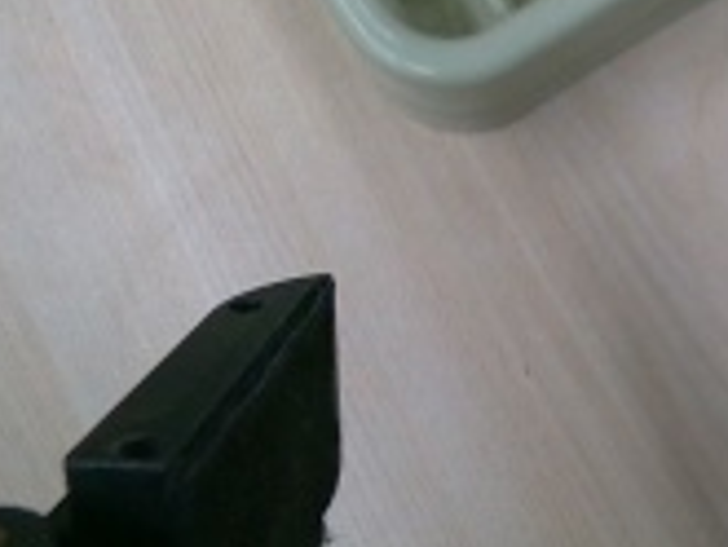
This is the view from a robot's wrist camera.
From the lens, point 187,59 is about 7.8 inches away.
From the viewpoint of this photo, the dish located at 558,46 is 6.2 inches away.
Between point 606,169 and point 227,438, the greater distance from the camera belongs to point 606,169.
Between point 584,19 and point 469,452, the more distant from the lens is point 469,452.
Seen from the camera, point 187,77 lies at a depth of 7.8 inches.
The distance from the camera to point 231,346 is 3.4 inches.
